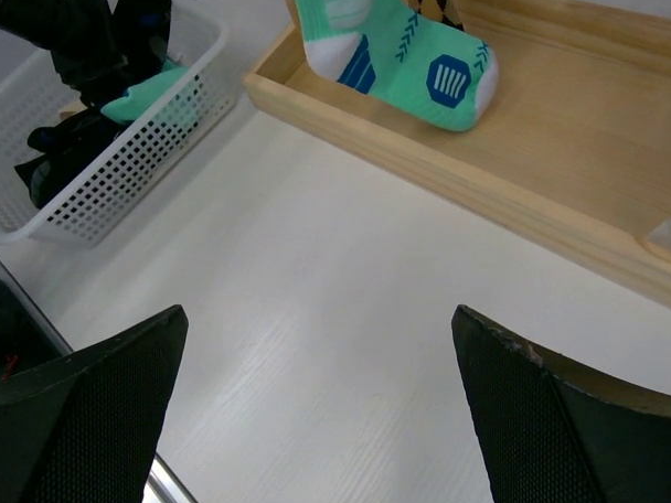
### Looking at this photo, is pixel (x=21, y=479) farther from the camera than pixel (x=500, y=78)?
[A] Yes [B] No
[B] No

### Looking at this photo, is pixel (x=607, y=270) farther from the camera than pixel (x=465, y=340)?
[A] Yes [B] No
[A] Yes

### Looking at this photo, is pixel (x=472, y=494) farther from the camera than pixel (x=496, y=164)?
[A] Yes [B] No
[B] No

